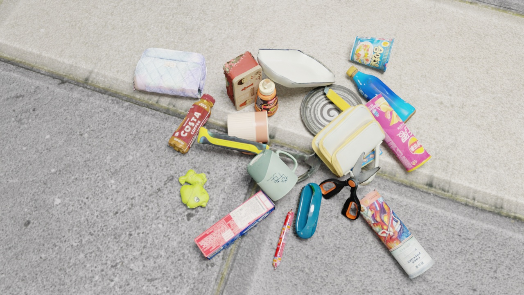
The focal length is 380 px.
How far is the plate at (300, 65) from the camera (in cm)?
102.8
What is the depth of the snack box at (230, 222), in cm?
93.0
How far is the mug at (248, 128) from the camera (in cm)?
101.3
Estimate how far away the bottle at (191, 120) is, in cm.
103.0
